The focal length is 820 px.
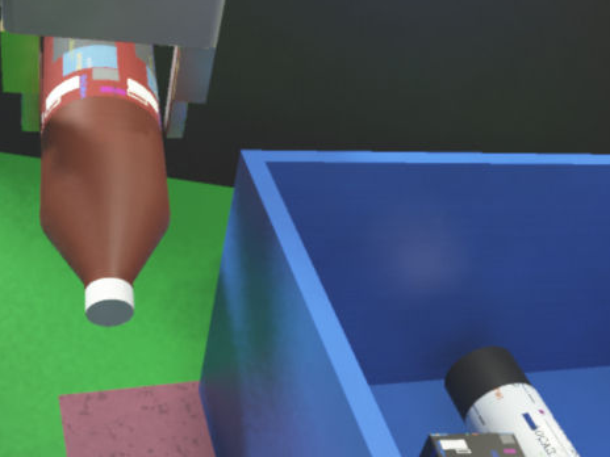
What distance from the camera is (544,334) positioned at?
69.9cm

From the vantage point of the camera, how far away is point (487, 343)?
0.684 m

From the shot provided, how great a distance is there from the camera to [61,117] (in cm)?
56.5

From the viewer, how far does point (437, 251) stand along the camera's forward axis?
23.57 inches

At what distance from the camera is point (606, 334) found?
2.377 feet

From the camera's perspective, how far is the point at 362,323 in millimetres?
624

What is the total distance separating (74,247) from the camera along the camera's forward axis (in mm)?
516

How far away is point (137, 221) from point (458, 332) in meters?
0.284

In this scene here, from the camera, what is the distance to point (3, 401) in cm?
58.8

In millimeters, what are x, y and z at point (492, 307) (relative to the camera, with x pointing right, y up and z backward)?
(148, -63, -657)

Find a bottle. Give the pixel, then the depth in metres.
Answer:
(103, 167), 0.526 metres

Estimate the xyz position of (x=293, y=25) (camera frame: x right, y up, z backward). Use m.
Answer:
(-0.013, 0.220, -0.896)
